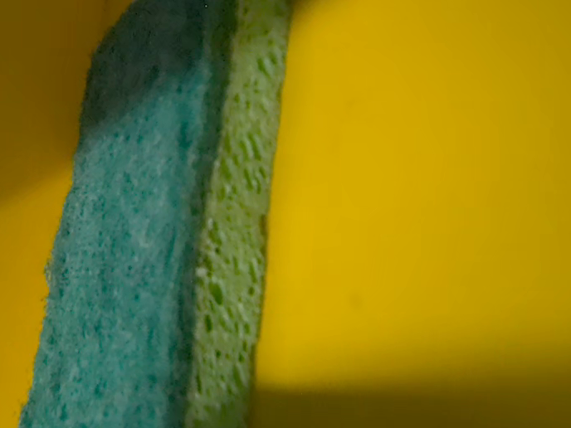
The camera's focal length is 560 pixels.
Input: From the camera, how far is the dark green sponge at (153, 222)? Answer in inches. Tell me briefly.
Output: Close to 4 inches.
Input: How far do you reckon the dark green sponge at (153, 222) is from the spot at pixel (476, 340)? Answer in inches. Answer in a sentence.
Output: The distance is about 2 inches.
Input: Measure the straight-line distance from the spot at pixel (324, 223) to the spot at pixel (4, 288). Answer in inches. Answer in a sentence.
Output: The distance is about 5 inches.
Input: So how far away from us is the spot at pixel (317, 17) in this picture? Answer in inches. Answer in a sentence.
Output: The camera is 5 inches from the spot at pixel (317, 17).
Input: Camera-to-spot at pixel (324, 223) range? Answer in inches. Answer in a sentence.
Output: The camera is 4 inches from the spot at pixel (324, 223).
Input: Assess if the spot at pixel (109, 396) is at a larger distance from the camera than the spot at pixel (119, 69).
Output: No.
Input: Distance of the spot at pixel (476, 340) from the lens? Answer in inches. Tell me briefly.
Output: Close to 3 inches.
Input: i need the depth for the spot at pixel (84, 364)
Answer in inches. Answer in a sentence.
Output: I'd say 5 inches.
